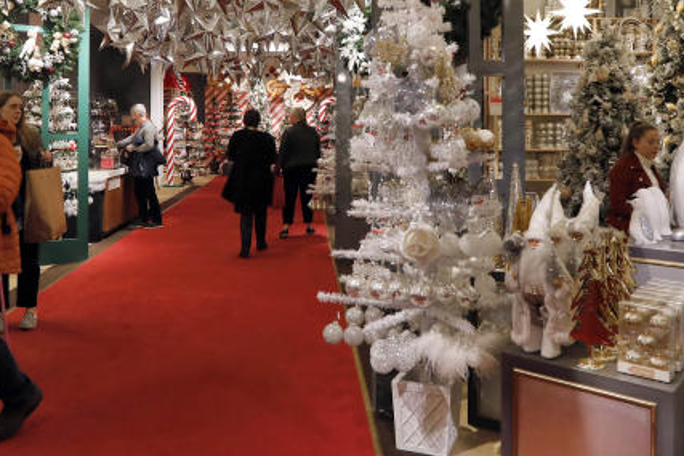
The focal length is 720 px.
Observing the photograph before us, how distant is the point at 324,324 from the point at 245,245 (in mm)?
2599

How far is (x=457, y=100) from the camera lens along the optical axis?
353 centimetres

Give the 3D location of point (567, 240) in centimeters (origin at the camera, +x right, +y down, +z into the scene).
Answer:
(90, 4, 291)

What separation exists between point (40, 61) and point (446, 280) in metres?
4.85

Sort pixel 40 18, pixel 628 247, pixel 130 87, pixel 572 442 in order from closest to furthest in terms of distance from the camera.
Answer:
pixel 572 442, pixel 628 247, pixel 40 18, pixel 130 87

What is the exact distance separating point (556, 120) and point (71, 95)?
255 inches

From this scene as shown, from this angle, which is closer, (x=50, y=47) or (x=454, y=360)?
(x=454, y=360)

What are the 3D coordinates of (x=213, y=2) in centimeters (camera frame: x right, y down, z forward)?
(-128, -227, 699)

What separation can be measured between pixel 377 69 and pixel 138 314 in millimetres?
3114

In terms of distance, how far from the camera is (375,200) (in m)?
3.66

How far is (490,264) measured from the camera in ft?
11.3

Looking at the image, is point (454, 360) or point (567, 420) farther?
point (454, 360)

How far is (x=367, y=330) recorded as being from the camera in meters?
3.50

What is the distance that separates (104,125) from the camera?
14081 millimetres

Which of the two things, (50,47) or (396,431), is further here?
(50,47)

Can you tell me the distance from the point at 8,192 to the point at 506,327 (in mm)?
2317

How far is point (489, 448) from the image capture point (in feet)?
11.8

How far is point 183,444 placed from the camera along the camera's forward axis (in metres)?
3.57

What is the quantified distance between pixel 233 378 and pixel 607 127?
182 inches

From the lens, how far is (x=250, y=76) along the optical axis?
47.2 feet

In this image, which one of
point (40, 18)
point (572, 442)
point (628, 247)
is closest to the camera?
point (572, 442)

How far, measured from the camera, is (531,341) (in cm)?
291

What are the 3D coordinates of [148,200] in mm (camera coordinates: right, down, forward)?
(-2608, -411, 9866)
